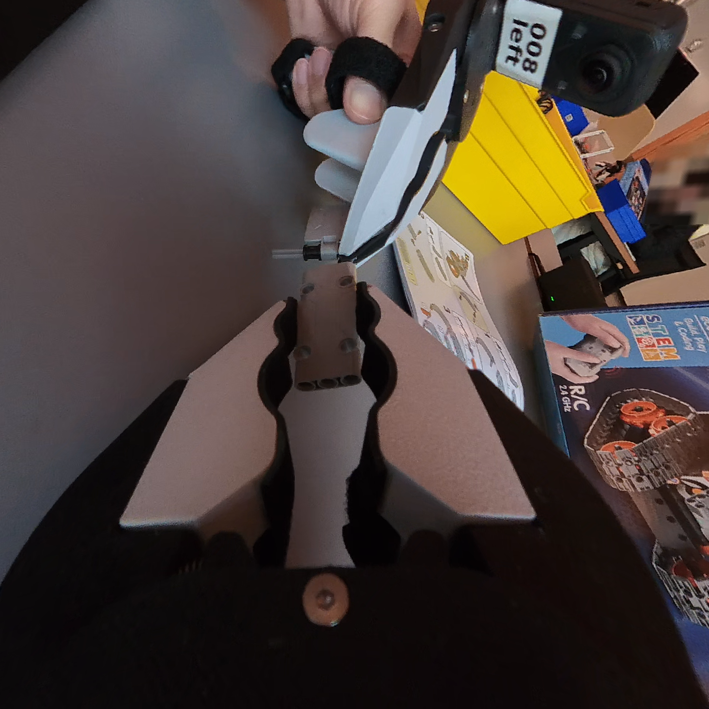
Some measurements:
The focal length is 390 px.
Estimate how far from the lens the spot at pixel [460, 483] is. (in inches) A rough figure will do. 3 inches.
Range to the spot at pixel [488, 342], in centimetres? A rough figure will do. About 30 centimetres from the camera.
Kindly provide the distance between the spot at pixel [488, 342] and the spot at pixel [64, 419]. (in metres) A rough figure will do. About 0.27 metres apart.
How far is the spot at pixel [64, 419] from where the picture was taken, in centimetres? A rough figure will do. The camera is 10 centimetres from the spot at pixel [64, 419].
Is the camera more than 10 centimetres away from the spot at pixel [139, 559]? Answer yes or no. No
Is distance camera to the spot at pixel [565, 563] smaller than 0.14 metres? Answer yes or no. Yes
